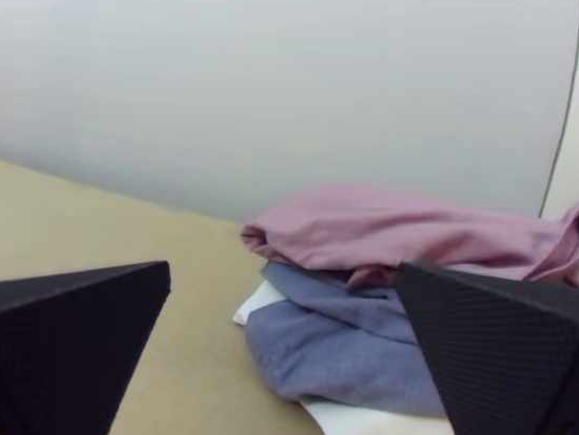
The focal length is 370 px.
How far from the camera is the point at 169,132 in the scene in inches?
23.40

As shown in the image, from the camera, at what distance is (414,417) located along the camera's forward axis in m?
0.20

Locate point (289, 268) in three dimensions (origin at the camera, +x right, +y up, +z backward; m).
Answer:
(0.000, -0.043, -0.303)

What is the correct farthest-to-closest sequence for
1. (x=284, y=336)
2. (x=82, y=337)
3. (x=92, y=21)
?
(x=92, y=21) > (x=284, y=336) > (x=82, y=337)

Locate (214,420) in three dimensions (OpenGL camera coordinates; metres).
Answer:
(-0.054, -0.149, -0.233)

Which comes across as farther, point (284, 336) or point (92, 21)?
point (92, 21)

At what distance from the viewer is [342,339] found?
22.4cm

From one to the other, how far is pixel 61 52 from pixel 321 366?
2.249ft

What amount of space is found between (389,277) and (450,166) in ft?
1.50

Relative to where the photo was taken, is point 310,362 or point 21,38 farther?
point 21,38

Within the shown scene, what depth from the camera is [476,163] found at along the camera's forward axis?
1.997ft

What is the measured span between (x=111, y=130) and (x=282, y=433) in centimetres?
57.3

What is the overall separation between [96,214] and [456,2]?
26.95 inches

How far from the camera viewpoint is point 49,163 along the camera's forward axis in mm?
616

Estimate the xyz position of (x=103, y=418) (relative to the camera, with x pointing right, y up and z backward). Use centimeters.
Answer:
(-4.3, -4.9, -6.8)

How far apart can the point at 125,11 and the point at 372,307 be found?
24.12 inches

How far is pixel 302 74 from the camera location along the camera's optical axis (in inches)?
21.95

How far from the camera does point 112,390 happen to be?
2.85 inches

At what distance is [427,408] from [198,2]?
619 mm

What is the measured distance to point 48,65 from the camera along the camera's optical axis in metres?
0.55

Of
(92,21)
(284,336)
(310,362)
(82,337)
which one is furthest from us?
(92,21)

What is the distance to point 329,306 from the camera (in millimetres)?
244

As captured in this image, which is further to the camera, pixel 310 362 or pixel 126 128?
pixel 126 128
